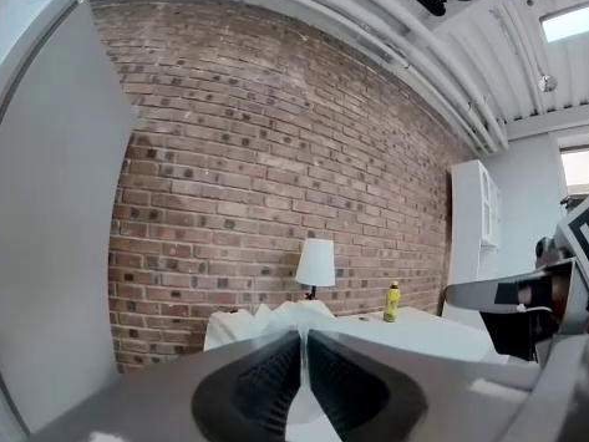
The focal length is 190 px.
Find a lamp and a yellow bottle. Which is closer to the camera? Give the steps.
Lamp: at (315, 267), depth ≈ 68.1 cm
Yellow bottle: at (392, 294), depth ≈ 86.9 cm
Depths: 68.1 < 86.9
Answer: lamp
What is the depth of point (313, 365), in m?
0.095
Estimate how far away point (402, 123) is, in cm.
118.4
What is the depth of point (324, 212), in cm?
89.1
